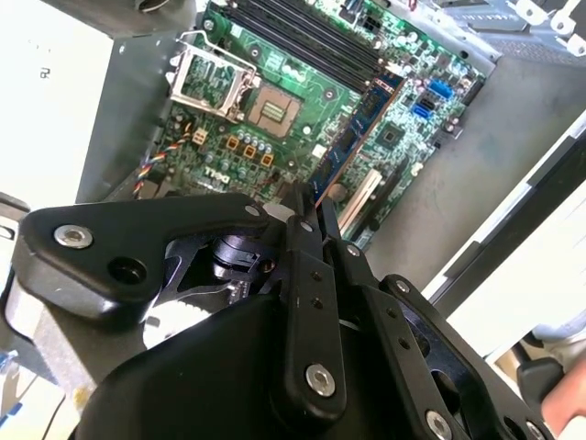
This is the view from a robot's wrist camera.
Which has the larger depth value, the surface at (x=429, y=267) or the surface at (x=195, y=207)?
The surface at (x=429, y=267)

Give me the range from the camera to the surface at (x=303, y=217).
0.134 m

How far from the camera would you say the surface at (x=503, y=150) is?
0.274 m

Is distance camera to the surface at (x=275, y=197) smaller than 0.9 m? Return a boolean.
True

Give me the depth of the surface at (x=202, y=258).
0.107 m

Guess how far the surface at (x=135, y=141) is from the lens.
0.304 m

